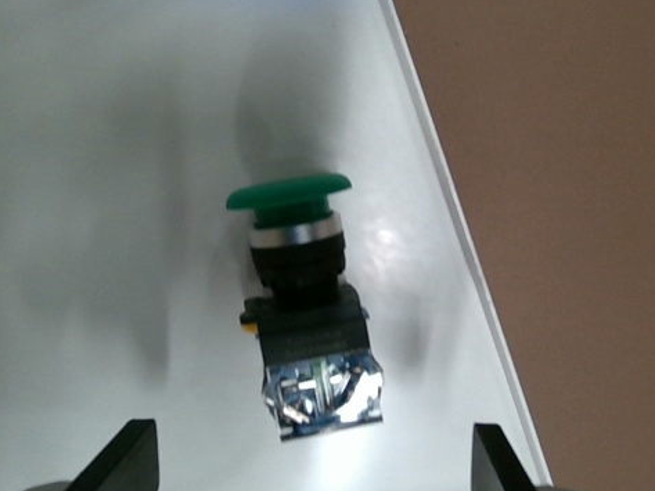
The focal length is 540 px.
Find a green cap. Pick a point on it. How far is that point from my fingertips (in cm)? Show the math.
Where the fingertips would meet: at (319, 436), depth ≈ 16.4 cm
Green cap: at (294, 201), depth ≈ 16.5 cm
Ahead = object depth − fingertip depth = 16.5 − 16.4 = 0.1 cm
Right of the fingertips ≈ -0.8 cm
Down from the fingertips ≈ -7.2 cm
Total distance = √(ahead² + right² + down²) = √(0.1² + (-0.8)² + (-7.2)²) = 7.2 cm
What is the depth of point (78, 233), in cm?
20.3
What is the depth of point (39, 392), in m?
0.20
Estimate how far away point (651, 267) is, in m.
0.28
